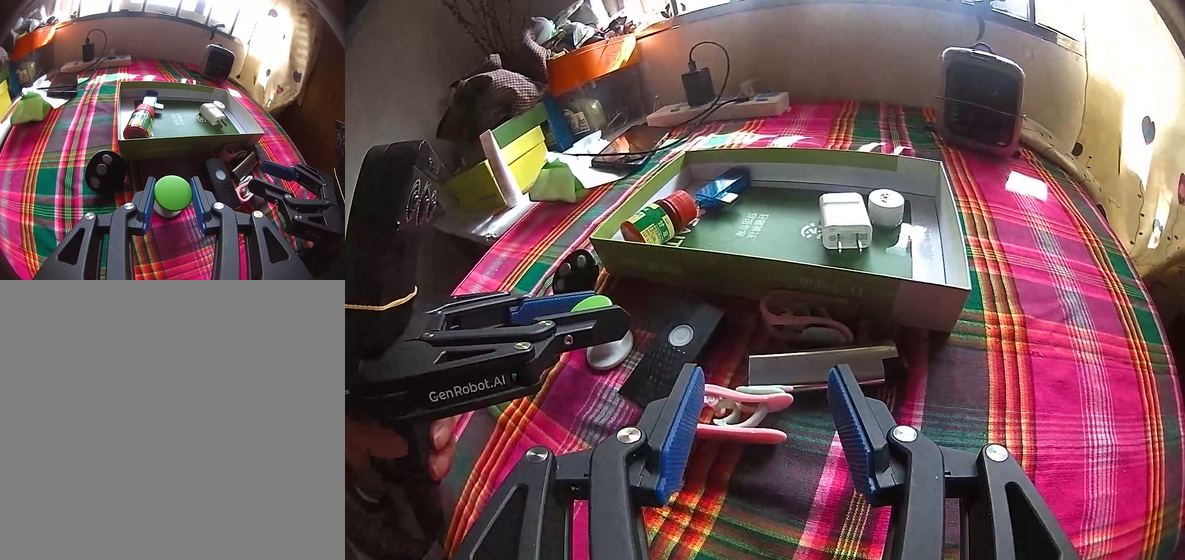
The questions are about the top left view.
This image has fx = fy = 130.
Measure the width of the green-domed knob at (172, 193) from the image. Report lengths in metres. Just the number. 0.03
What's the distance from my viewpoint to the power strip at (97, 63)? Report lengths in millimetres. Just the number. 318
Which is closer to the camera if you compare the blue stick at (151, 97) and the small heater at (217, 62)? blue stick
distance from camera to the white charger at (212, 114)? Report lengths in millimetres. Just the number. 221
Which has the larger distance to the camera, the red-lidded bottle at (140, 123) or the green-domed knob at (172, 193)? red-lidded bottle
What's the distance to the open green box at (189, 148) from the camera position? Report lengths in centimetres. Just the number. 17
